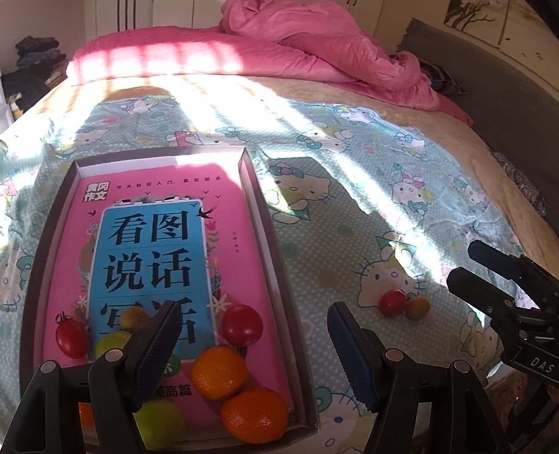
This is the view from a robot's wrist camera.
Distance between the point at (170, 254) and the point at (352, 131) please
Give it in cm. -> 42.7 cm.
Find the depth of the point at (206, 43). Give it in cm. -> 56.9 cm.
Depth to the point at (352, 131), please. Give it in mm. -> 474 mm.
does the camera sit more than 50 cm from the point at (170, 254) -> No.
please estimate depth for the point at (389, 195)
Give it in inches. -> 13.9 in.
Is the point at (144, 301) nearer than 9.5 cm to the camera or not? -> No.
